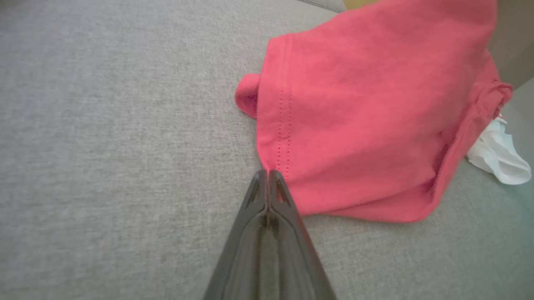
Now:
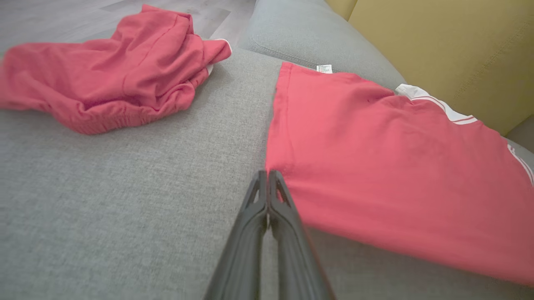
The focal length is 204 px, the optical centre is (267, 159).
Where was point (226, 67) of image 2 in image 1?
out of view
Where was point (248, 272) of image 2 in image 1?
on the gripper
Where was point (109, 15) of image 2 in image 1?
out of view
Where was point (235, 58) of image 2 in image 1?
out of view
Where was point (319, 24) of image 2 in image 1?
out of view
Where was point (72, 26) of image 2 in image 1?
out of view
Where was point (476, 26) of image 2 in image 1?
out of view
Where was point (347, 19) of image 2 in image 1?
out of view
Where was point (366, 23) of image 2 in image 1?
out of view
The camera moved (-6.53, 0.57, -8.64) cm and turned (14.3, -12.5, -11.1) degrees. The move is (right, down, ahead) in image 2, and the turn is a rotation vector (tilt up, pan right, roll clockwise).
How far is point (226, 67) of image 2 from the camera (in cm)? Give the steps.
Same point in image 1: out of view, so can't triangulate
Depth by eye ≈ 28.6 cm
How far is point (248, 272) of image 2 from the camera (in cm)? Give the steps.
Same point in image 1: it moves with the camera, so can't triangulate
Depth by eye ≈ 5.8 cm
